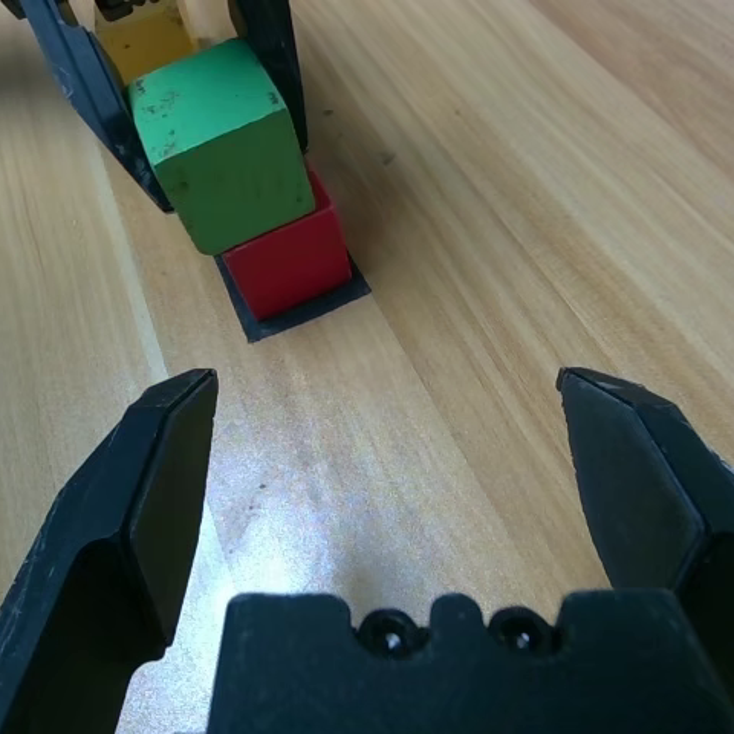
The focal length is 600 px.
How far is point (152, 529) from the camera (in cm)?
8.7
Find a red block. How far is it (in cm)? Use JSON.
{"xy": [297, 260], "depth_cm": 20.2}
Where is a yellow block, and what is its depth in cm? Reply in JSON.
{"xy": [147, 38], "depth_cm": 27.6}
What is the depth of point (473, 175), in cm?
23.9
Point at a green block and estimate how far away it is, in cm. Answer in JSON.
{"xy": [213, 121], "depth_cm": 16.2}
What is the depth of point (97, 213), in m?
0.27
